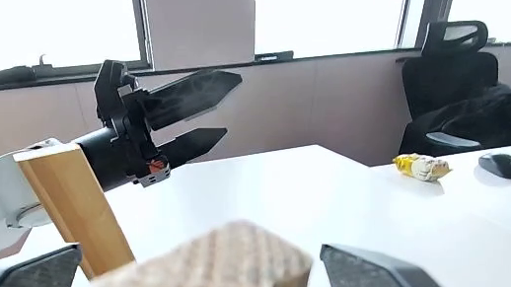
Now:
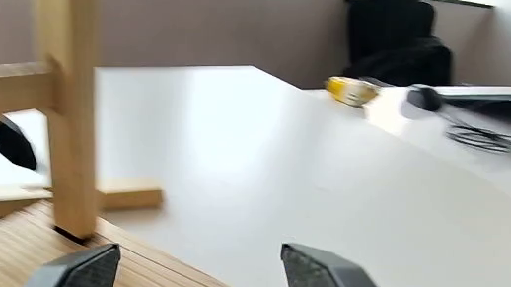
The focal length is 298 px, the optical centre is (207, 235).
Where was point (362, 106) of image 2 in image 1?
[435, 180]
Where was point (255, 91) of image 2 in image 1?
[323, 174]
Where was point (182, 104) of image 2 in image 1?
[261, 197]
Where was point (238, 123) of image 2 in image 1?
[314, 213]
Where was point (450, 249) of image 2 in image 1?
out of view
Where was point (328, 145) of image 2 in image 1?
[407, 230]
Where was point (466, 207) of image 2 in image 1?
out of view
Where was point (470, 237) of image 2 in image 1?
out of view
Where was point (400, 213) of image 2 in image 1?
out of view
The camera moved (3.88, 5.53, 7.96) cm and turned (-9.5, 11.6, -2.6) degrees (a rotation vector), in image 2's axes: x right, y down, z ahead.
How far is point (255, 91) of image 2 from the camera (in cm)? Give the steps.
Match in image 1: (323, 174)
Lens distortion: small
Without the rotation = (323, 174) rotated by (9.5, -11.6, 2.6) degrees = (265, 129)
Parallax in y = 129 - 91 = 38 px
Pixels from centre = 129 - 235 = -106 px
Depth = (focal length × move down - pixels from centre × move ahead) / parallax = (298 × 5.53 - (-106) × 7.96) / 38 = (1647.94 - (-843.76)) / 38 = 2491.7 / 38 = 65.6 cm
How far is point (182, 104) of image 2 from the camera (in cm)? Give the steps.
Match in image 1: (261, 197)
Lens distortion: small
Without the rotation = (261, 197) rotated by (9.5, -11.6, 2.6) degrees = (204, 147)
Parallax in y = 147 - 104 = 43 px
Pixels from centre = 147 - 235 = -88 px
Depth = (focal length × move down - pixels from centre × move ahead) / parallax = (298 × 5.53 - (-88) × 7.96) / 43 = (1647.94 - (-700.48)) / 43 = 2348.42 / 43 = 54.6 cm
